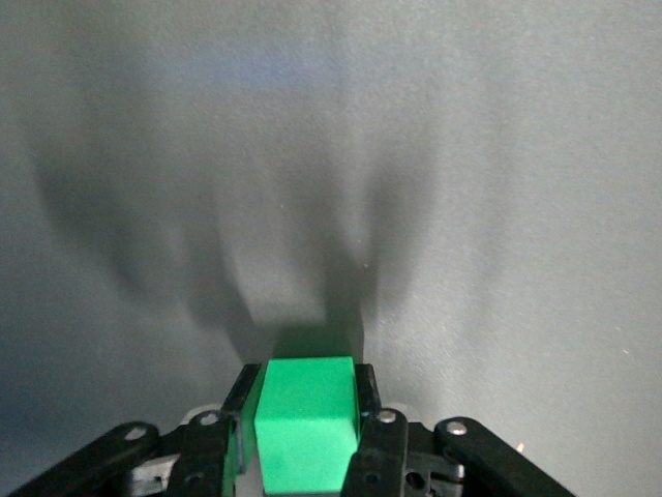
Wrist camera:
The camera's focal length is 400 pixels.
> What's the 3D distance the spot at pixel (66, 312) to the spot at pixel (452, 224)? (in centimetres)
16.1 centimetres.
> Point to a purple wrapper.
I can't find the purple wrapper in this picture.
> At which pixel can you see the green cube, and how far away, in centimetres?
(305, 420), 12.9 centimetres
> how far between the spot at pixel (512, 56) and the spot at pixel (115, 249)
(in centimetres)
16.0 centimetres.
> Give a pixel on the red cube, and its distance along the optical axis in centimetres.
There isn't a red cube in this view.
